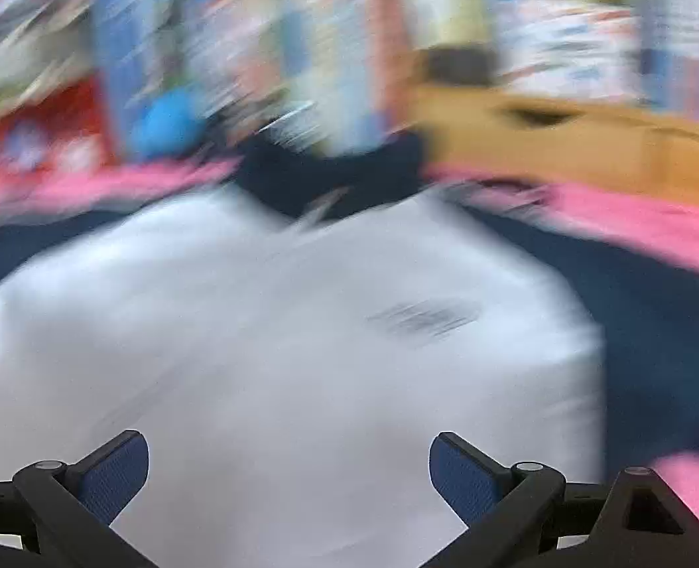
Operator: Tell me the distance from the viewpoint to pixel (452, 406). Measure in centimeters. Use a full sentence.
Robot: The estimated depth of pixel (452, 406) from the camera is 19.2 cm.
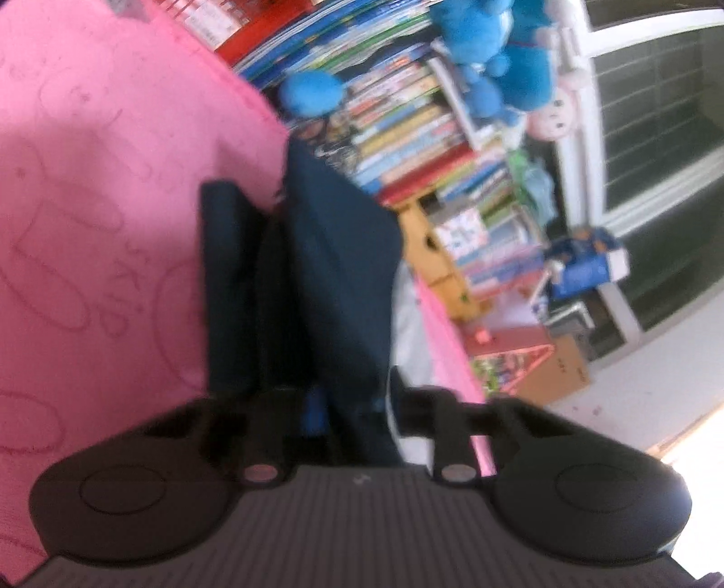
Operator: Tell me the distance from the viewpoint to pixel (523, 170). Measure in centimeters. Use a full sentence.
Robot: The estimated depth of pixel (523, 170) from the camera is 68.6 cm.
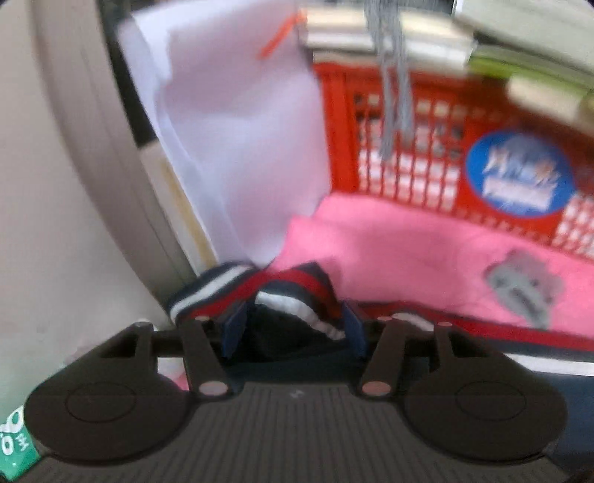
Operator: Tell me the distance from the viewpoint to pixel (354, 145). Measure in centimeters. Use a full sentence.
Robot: The estimated depth of pixel (354, 145) from the camera is 24.3 cm.
